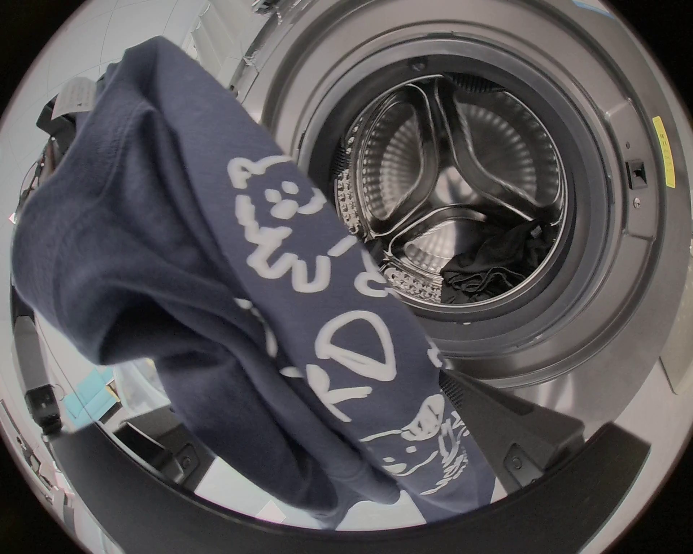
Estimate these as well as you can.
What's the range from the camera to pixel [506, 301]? About 19.2cm from the camera.
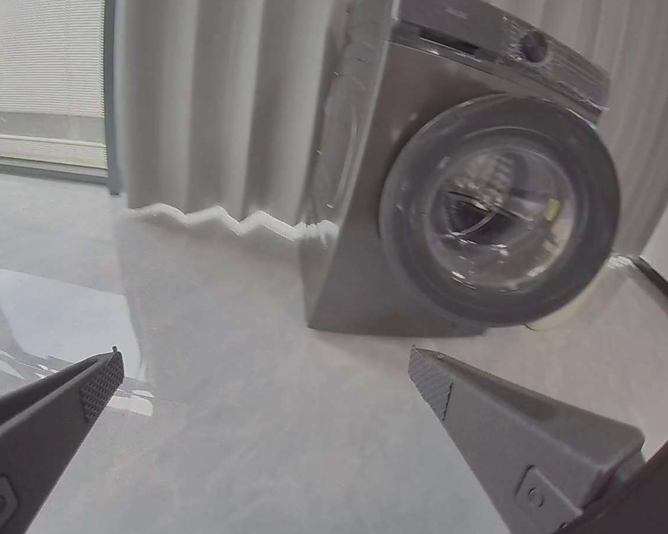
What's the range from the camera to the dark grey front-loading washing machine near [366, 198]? About 59.9cm from the camera.
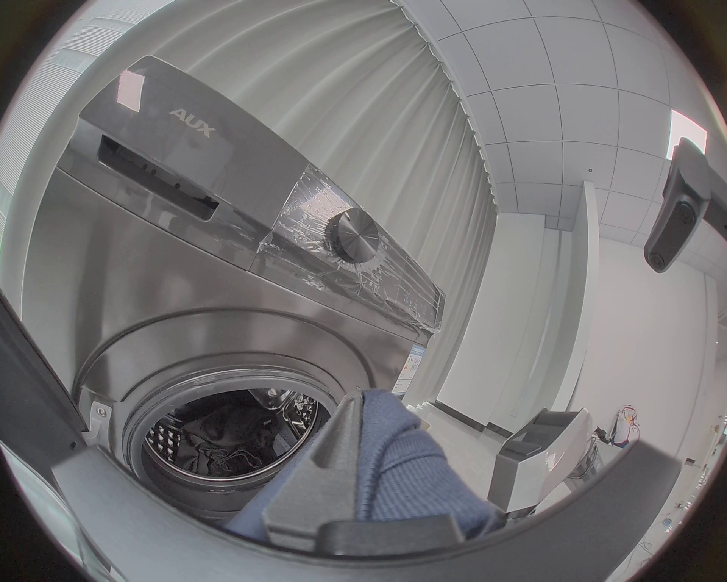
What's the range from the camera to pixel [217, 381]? About 14.9cm from the camera.
